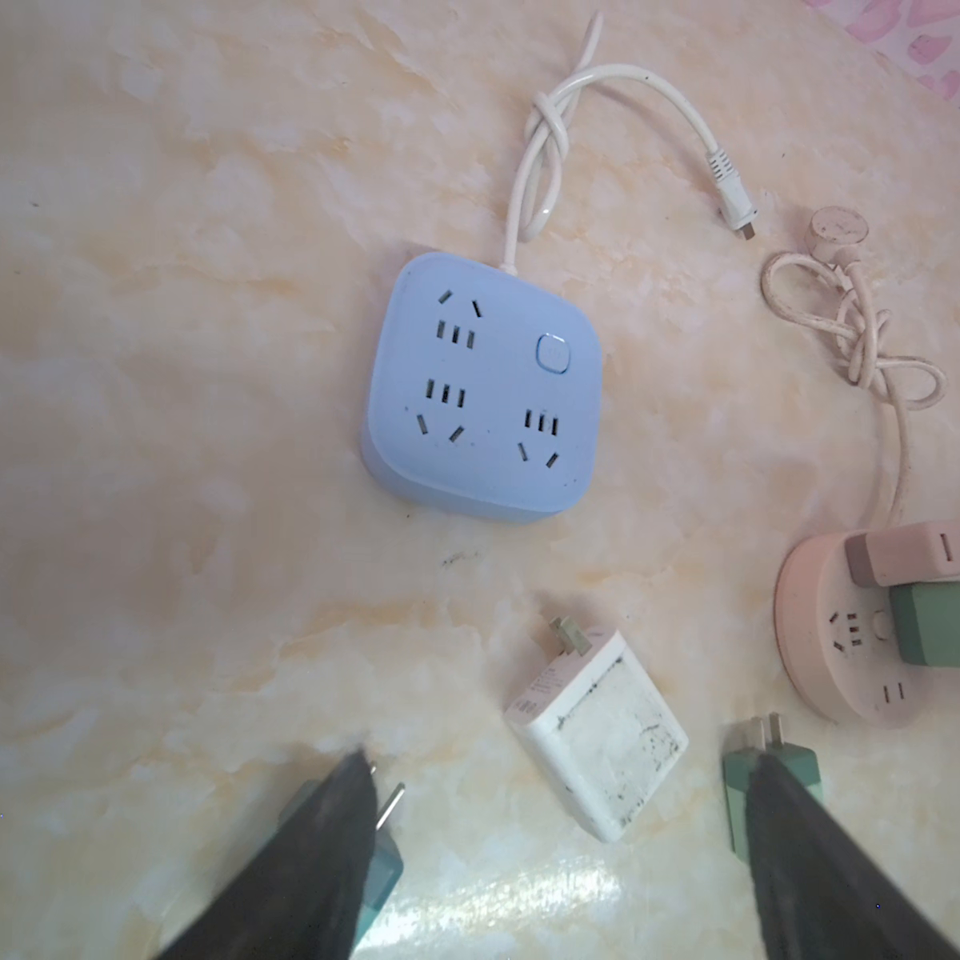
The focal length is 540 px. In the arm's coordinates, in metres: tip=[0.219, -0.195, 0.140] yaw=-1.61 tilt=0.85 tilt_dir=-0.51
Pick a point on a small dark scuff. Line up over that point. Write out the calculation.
Small dark scuff: at (458, 557)
Where the gripper would land: (404, 702)
Offset right in the image ≈ 0.020 m
Offset up in the image ≈ 0.054 m
Image right, in the arm's axes = (cos(yaw), sin(yaw)) = (cos(-1.61), sin(-1.61)) = (-0.039, -0.999)
Image up, in the arm's axes = (-sin(yaw), cos(yaw)) = (0.999, -0.039)
Move = offset right · image right + offset up · image up = 0.020 · (-0.039, -0.999) + 0.054 · (0.999, -0.039) = (0.053, -0.022) m
Goal = tip + move = (0.219, -0.195) + (0.053, -0.022) = (0.272, -0.217) m
Length of the move = √(0.053² + (-0.022)²) = 0.057 m
Lined up already (within 0.02 m)? 0.057 ≥ 0.02, so no
